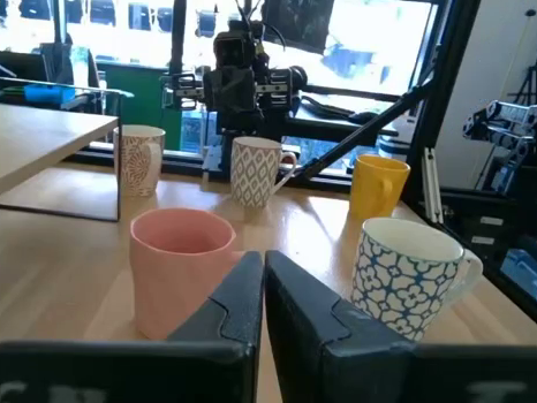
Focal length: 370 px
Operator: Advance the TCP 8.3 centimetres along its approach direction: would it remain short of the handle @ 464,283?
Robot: Yes
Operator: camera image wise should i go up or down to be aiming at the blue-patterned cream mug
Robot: Direction: down.
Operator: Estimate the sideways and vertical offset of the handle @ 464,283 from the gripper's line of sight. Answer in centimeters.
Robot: Approximately 18.6 centimetres to the right and 11.3 centimetres down.
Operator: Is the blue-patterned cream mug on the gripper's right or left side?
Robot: That's right.
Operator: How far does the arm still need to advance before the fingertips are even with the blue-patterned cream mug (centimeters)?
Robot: Estimated 17.2 centimetres.
